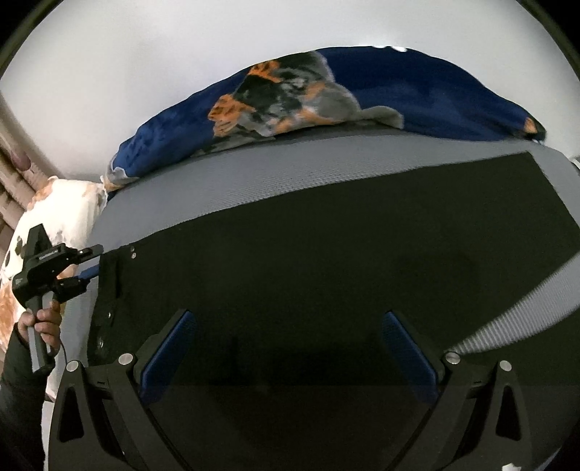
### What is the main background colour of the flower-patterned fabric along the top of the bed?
Dark blue

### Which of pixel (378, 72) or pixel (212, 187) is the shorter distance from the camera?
pixel (378, 72)

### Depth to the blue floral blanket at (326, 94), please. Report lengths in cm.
~24.4 centimetres

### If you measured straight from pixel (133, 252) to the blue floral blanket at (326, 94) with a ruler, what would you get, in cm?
~36.0 centimetres

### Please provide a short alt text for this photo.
A gripper reaches over a dark garment spread out on a bed, with a hand holding a device at the left.

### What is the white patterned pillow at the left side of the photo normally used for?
Resting one's head

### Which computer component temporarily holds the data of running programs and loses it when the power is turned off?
Random-access memory (RAM)

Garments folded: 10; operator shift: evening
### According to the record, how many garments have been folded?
10 garments

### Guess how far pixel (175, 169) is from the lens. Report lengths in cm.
~38.4 centimetres

